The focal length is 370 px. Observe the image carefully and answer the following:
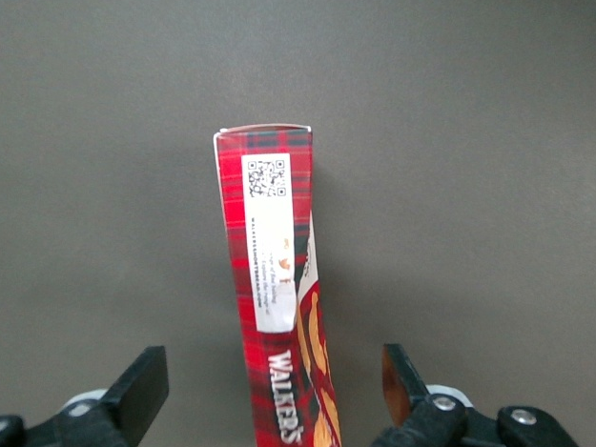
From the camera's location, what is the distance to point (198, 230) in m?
0.256

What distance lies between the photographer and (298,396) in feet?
0.523

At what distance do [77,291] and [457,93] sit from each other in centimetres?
29.6

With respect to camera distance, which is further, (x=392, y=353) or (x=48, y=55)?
(x=48, y=55)

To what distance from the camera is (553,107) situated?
9.87 inches

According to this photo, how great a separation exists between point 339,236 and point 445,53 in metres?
0.141

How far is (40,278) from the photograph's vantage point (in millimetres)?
258

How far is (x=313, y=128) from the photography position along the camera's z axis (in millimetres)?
250

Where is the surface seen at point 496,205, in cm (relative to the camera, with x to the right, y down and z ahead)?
(13.8, -1.3, 25.6)

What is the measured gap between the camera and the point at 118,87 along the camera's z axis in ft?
0.809

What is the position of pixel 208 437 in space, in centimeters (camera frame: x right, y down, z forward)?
(-6.6, 15.8, 26.9)

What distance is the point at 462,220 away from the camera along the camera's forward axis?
257 millimetres

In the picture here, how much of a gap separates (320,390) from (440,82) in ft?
0.689

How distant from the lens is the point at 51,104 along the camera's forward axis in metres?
0.247

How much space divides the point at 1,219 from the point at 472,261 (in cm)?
32.8

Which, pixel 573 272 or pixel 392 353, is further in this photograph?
pixel 573 272

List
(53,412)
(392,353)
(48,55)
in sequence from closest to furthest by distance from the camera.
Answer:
(392,353), (48,55), (53,412)

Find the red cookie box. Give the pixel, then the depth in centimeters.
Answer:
[277,281], 15.1 centimeters
